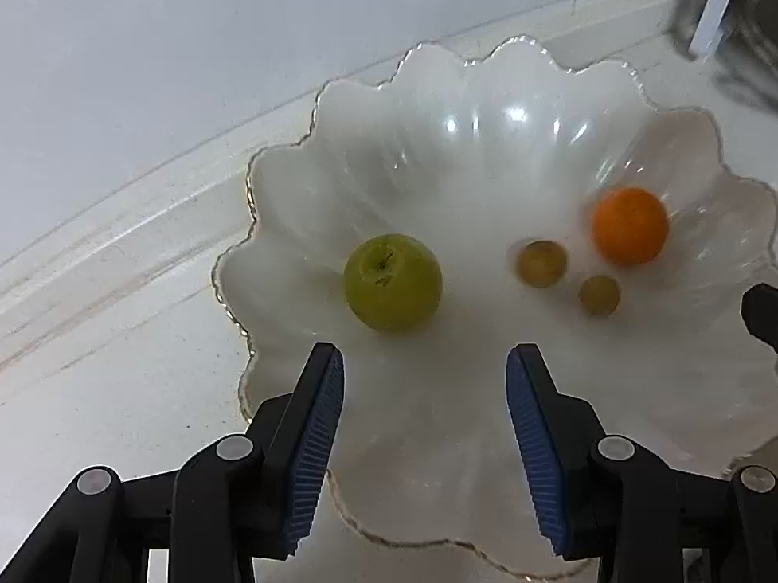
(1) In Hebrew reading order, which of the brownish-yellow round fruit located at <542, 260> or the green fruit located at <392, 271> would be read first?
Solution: The brownish-yellow round fruit
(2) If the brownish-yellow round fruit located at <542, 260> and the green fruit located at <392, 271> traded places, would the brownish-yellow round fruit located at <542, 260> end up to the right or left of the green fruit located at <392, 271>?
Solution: Left
